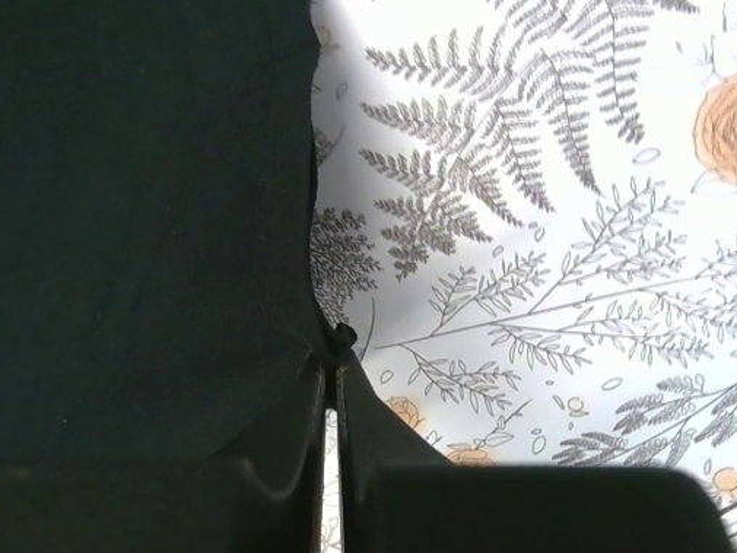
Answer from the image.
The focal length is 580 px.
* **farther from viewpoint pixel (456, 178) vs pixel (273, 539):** Pixel (456, 178)
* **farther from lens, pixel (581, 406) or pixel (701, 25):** Pixel (581, 406)
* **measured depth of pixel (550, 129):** 22 cm
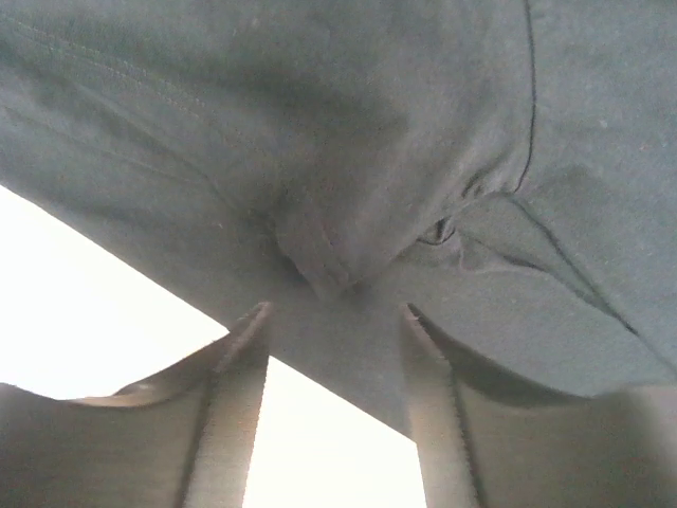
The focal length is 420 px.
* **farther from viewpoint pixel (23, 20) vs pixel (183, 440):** Pixel (23, 20)
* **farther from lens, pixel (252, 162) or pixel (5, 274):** Pixel (5, 274)
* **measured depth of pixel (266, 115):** 16 cm
